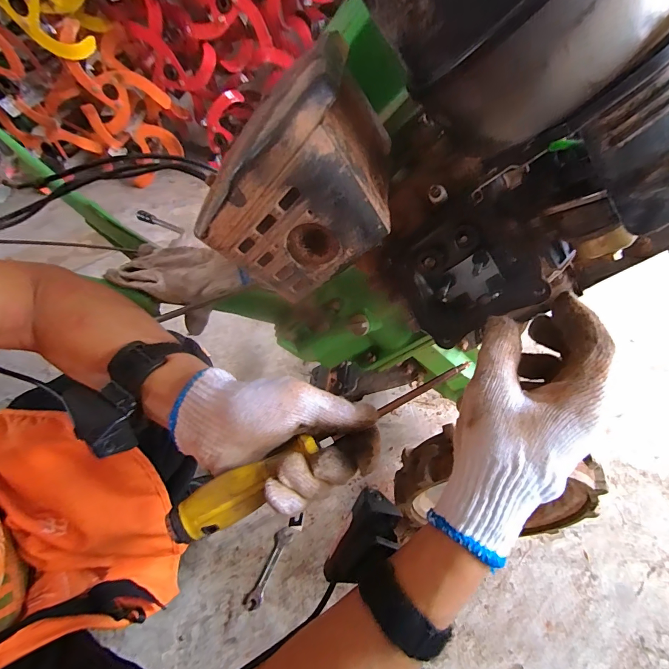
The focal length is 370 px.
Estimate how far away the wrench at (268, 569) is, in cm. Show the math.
Edges: (289, 527), (247, 610)
True size across the view ≈ 17.9 cm
Apparent size = √((289 - 247)² + (610 - 527)²) = 93 px
Depth = focal length · true size / apparent size = 370 · 17.9 / 93 = 71.2 cm
